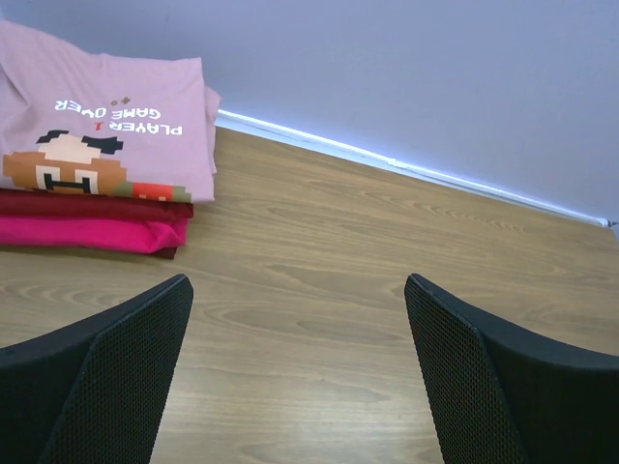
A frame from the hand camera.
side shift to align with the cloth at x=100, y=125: 0.232 metres to the left
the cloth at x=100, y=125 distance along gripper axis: 0.285 metres
